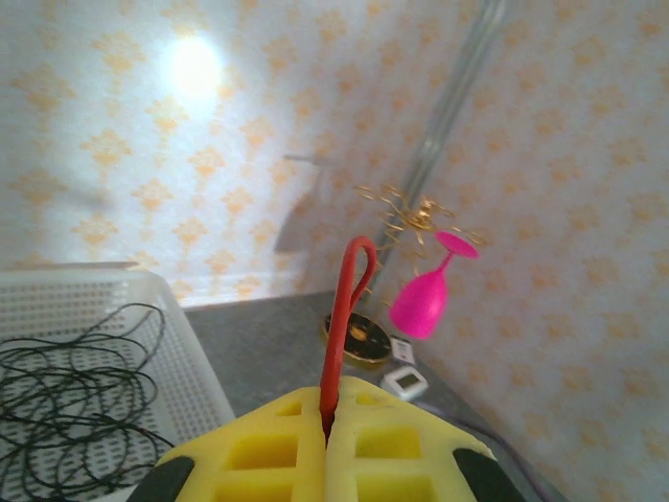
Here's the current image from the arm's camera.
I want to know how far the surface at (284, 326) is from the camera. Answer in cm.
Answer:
81.6
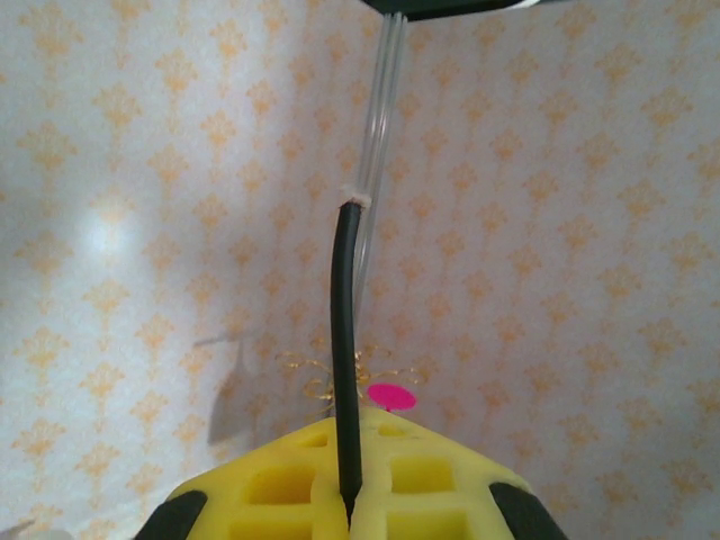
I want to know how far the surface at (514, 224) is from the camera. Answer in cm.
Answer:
74.6
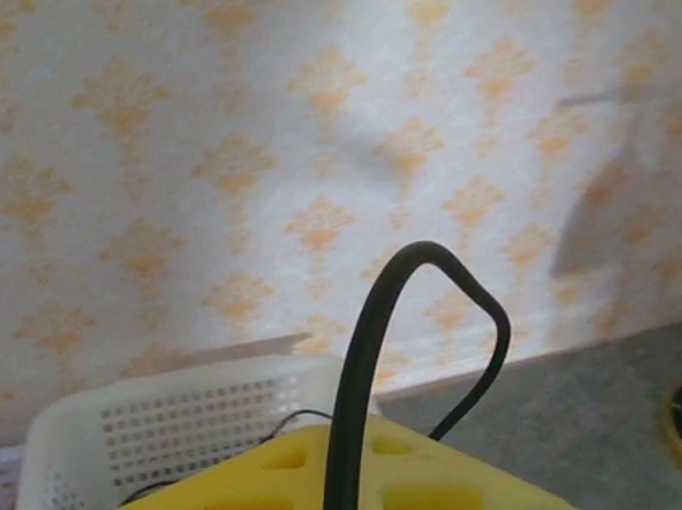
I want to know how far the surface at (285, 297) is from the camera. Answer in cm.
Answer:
56.1
